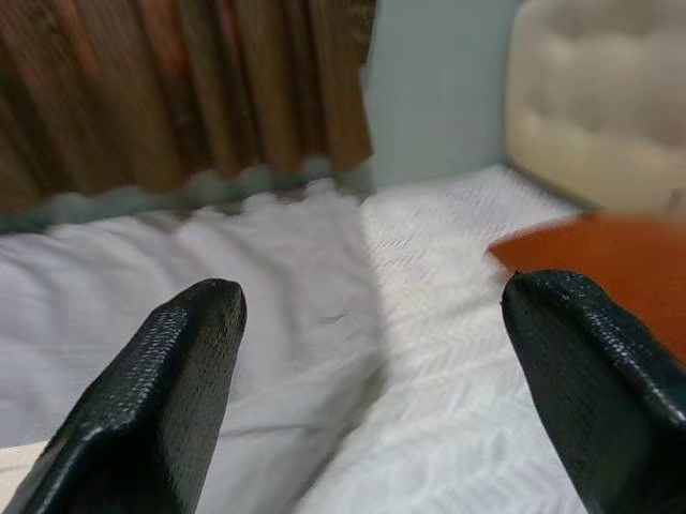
Q: Camera-to-surface at (x=561, y=401) range? A rough figure will do.
A: Approximately 0.08 meters.
Q: camera to the surface at (x=99, y=250) distance pls
A rough figure will do.
A: It's 0.93 meters away.
Q: What's the camera depth reading for the surface at (x=555, y=349)? A rough figure will do.
A: It's roughly 0.08 meters from the lens.
Q: Tell which is farther away: the surface at (x=31, y=359) or the surface at (x=178, y=272).
A: The surface at (x=178, y=272) is further.
Q: Which of these two is further from the camera: the surface at (x=311, y=437), the surface at (x=608, y=378)?
A: The surface at (x=311, y=437).
Q: Estimate how far the surface at (x=561, y=401) lies from the surface at (x=178, y=272) in the physical scene. A rough figure will do.
A: Roughly 0.81 meters in a straight line.
